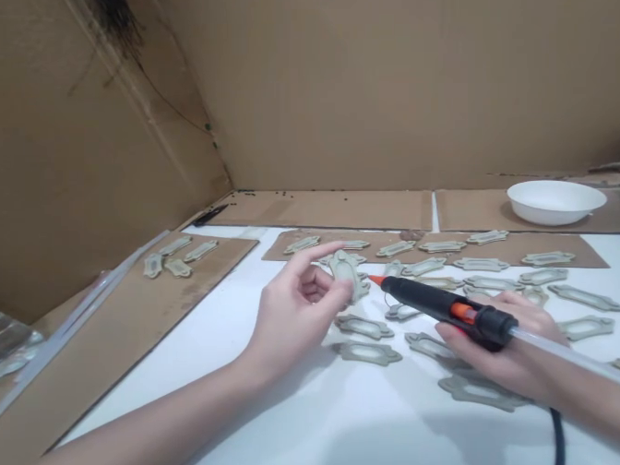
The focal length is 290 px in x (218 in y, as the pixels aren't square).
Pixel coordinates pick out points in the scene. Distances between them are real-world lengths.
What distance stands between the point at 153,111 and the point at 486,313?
567 mm

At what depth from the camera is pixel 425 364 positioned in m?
0.238

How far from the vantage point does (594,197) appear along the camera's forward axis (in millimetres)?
347

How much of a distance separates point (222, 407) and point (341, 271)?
144mm

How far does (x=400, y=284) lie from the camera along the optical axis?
21.8cm

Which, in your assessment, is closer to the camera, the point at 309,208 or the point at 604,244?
the point at 604,244

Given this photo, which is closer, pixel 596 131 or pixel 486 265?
pixel 486 265

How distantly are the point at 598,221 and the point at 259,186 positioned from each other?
63.1cm

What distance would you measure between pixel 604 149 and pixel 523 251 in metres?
0.327

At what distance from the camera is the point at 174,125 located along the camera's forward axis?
1.729ft

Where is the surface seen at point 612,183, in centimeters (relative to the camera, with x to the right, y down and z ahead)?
(53.7, -11.6, 45.3)

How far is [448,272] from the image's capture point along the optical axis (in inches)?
13.10

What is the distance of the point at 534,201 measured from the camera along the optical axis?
37.1cm

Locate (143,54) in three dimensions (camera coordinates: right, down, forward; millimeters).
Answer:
(-230, -332, 454)

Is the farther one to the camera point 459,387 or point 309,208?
point 309,208

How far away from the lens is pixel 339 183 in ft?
2.044

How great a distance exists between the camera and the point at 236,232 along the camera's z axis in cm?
52.1

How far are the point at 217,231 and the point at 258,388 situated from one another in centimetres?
38.9

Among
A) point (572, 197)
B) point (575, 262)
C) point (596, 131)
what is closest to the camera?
point (575, 262)

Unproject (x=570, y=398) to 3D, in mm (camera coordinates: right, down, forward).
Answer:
(167, 142, 164)

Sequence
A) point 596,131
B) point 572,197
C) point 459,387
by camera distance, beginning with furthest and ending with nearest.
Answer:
1. point 596,131
2. point 572,197
3. point 459,387

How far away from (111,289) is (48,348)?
9.8 centimetres

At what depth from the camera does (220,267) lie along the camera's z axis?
42.9 centimetres
